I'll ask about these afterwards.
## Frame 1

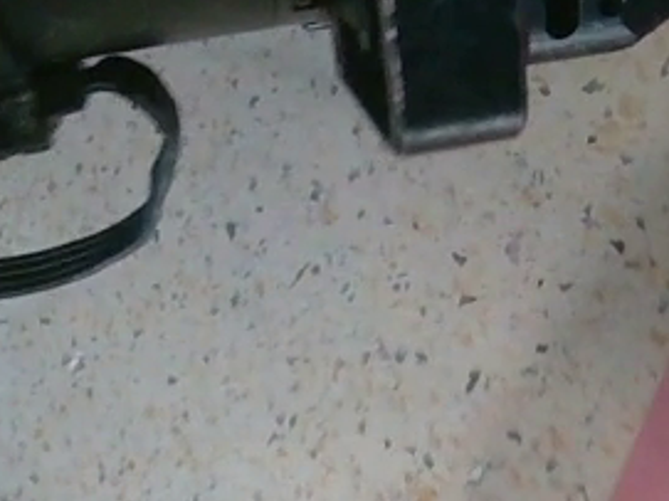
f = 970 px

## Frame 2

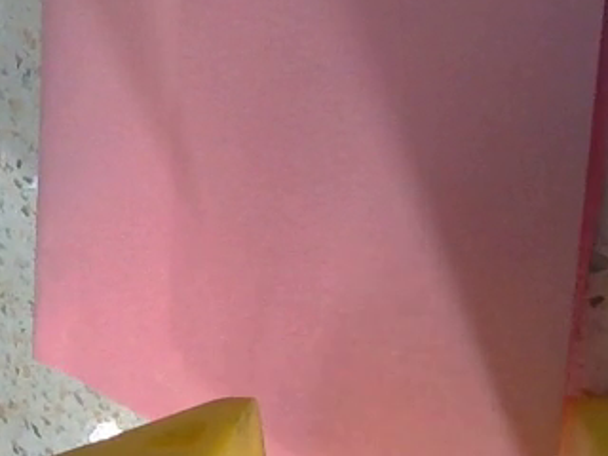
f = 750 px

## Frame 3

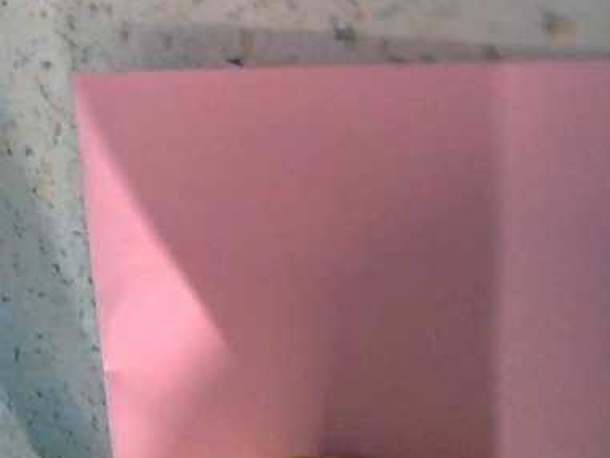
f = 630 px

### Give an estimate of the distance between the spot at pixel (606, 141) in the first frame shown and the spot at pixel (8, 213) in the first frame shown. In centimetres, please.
19.4 cm.

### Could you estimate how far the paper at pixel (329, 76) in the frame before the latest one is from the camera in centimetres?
10.1 cm.

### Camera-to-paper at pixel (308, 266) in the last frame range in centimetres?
9.1 cm.

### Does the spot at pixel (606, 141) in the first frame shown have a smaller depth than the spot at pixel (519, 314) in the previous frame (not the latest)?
No.

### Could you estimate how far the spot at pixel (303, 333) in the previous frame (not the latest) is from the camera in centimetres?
11.5 cm.

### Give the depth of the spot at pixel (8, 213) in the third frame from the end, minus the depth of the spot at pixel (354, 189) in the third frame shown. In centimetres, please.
20.6 cm.

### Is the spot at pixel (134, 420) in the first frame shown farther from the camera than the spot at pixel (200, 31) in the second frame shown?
Yes.

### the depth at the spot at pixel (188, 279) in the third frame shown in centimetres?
10.8 cm.

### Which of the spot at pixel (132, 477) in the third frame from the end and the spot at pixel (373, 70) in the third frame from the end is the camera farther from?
The spot at pixel (132, 477) in the third frame from the end.

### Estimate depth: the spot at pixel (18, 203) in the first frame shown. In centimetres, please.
28.7 cm.

